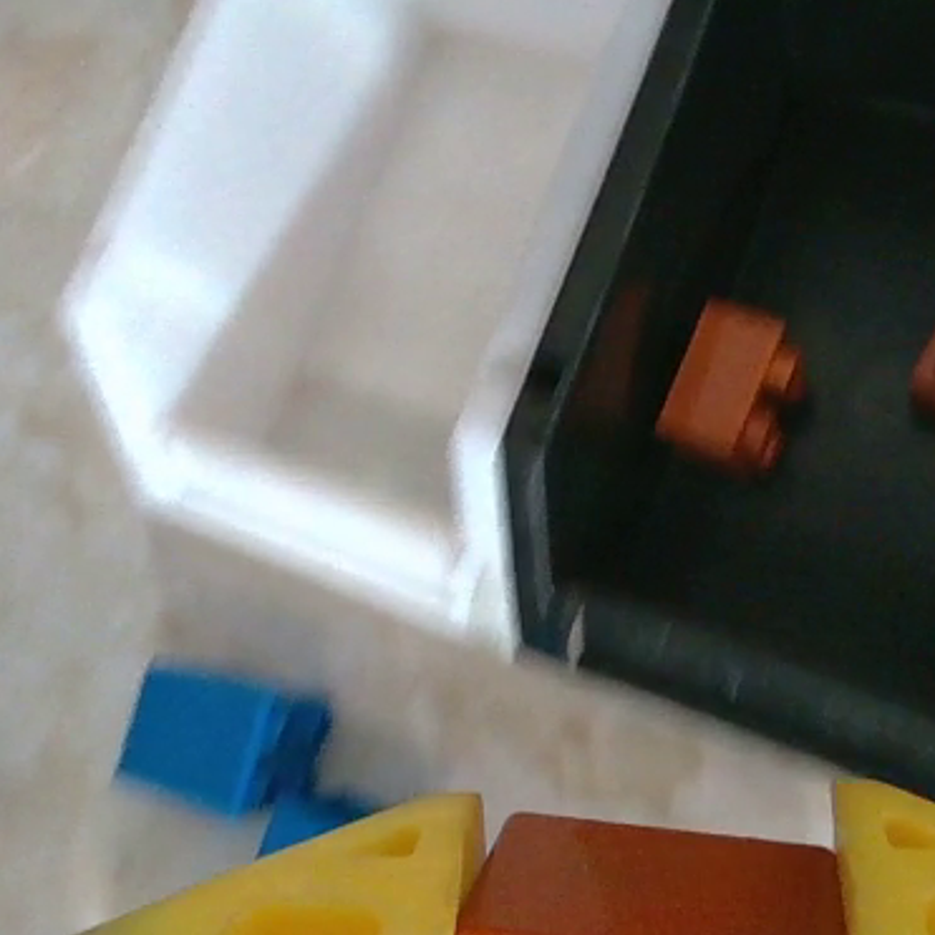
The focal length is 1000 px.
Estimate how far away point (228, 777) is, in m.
0.248
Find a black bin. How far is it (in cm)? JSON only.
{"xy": [926, 71], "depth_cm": 24.4}
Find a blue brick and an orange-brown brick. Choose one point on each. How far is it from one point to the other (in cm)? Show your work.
Blue brick: at (220, 739), depth ≈ 25.1 cm
Orange-brown brick: at (742, 374), depth ≈ 23.0 cm
Gap across the image ≈ 15.8 cm
Depth gap = 25.1 − 23.0 = 2.1 cm
Total distance = √(gap across the image² + depth gap²) = √(15.8² + 2.1²) = 15.9 cm
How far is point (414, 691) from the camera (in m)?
0.273
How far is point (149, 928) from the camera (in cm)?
6.7
